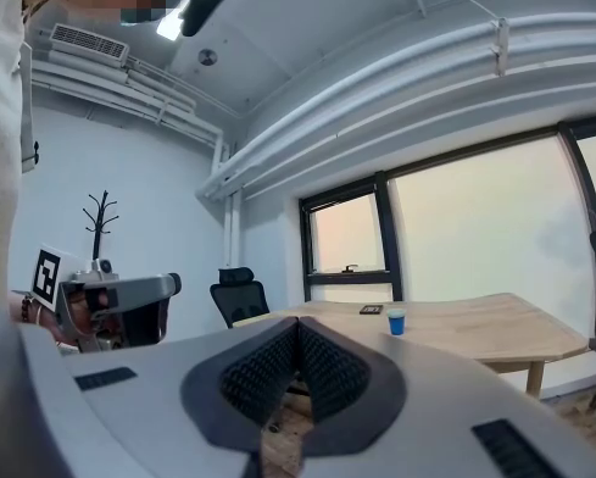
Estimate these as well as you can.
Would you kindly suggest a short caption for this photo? A gripper's view of an office room
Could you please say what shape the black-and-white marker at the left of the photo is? Square
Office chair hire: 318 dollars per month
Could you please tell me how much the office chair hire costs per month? 318 dollars
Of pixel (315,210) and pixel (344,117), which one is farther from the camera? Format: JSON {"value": "pixel (315,210)"}
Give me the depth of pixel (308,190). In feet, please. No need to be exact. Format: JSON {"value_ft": 6}
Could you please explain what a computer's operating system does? It manages the computer's hardware and lets other programs run on it.
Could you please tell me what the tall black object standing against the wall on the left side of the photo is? It is a coat rack with several branching hooks.
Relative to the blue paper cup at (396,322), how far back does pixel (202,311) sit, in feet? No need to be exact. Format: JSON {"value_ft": 5}
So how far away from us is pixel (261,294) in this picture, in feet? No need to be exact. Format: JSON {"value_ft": 6}
